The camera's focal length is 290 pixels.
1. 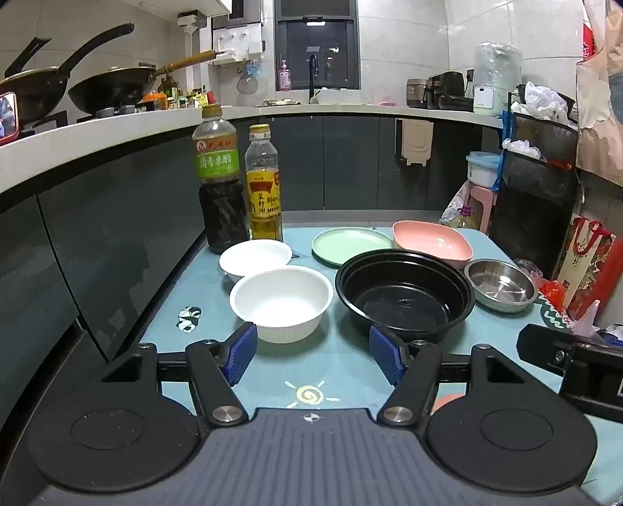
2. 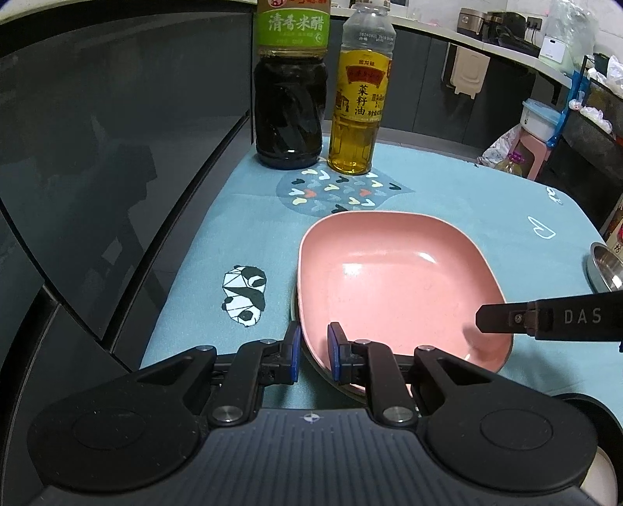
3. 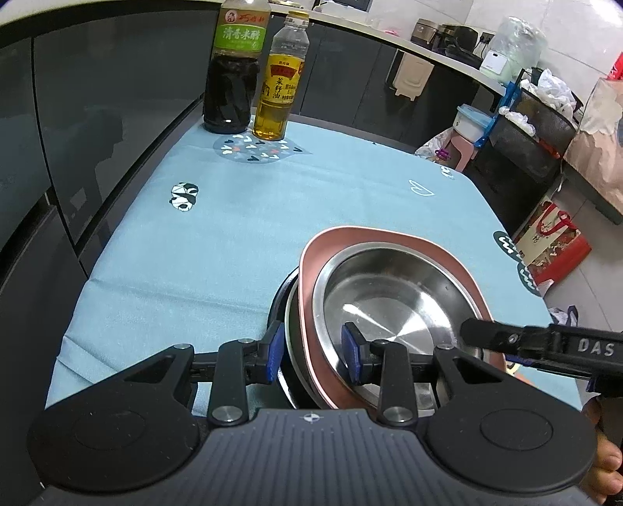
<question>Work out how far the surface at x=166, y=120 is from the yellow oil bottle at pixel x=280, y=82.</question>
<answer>0.361 m or so.</answer>
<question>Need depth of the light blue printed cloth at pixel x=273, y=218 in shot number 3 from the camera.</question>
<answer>That's 0.310 m.</answer>
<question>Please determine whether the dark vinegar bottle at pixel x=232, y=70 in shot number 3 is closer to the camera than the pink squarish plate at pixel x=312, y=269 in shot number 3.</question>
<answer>No.</answer>
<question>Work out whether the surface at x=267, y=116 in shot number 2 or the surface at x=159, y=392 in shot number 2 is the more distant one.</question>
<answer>The surface at x=267, y=116 in shot number 2 sits farther back.</answer>
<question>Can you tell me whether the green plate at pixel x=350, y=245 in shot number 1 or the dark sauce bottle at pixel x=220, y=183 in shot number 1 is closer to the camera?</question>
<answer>The dark sauce bottle, I think.</answer>
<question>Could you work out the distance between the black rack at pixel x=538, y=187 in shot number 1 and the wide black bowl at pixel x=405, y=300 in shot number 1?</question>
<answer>Around 0.871 m, point to point.</answer>
